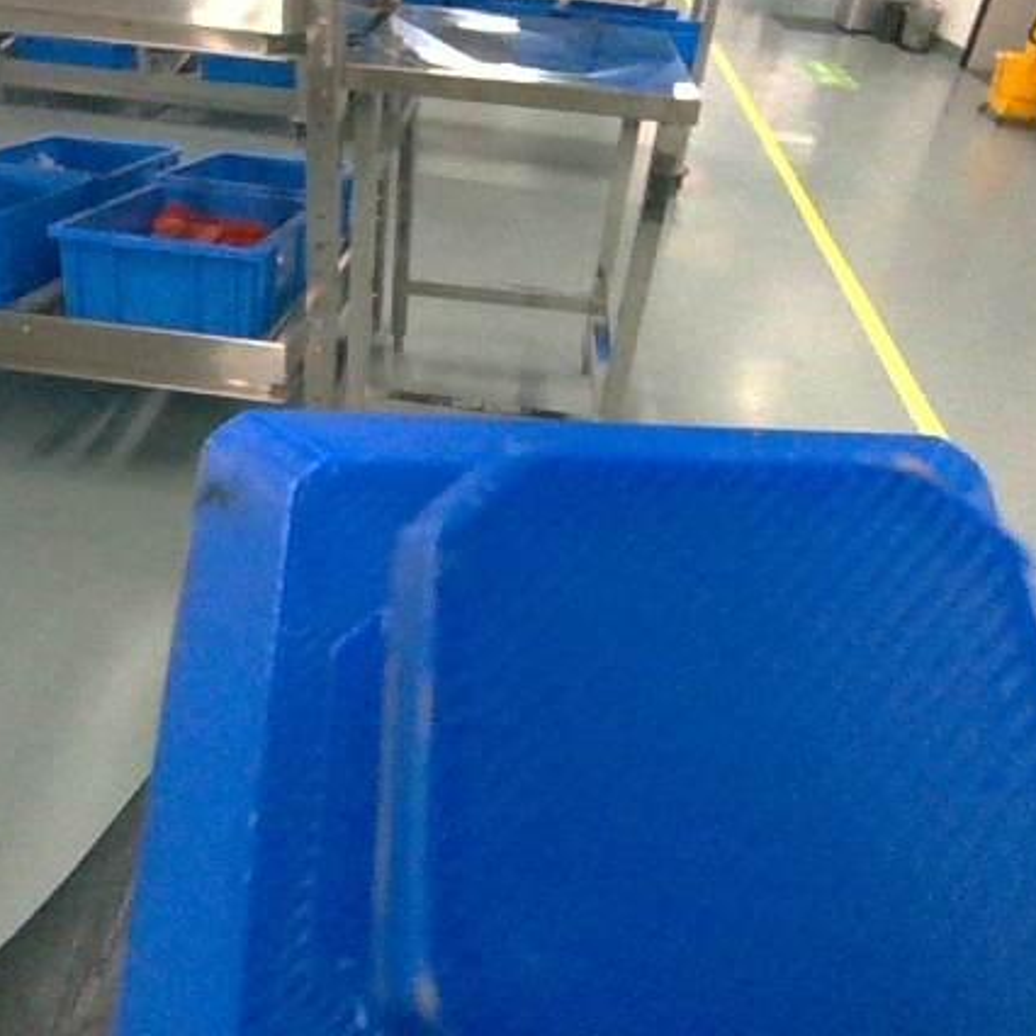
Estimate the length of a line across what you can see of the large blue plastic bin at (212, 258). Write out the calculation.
True size ≈ 38.4 cm
Edges: (60, 240), (294, 268)
Apparent size = √((294 - 60)² + (268 - 240)²) = 236 px
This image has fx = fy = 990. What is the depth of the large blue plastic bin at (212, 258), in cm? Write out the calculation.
Distance from the camera = focal length · true size / apparent size = 990 · 38.4 / 236 = 161.1 cm
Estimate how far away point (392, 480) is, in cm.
8.3
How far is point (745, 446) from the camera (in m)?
0.071
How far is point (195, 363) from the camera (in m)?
1.637
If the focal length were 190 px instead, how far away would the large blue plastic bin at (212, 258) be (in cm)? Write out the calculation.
Distance from the camera = focal length · true size / apparent size = 190 · 38.4 / 236 = 30.9 cm
